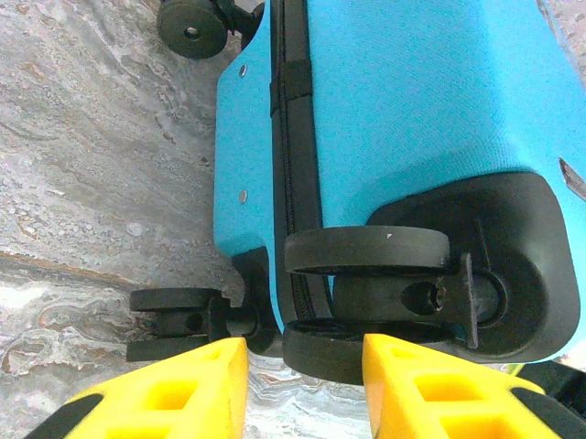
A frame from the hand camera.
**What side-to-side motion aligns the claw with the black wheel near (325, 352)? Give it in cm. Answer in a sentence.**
The side-to-side move that centers the gripper on the black wheel near (325, 352) is 0.7 centimeters right.

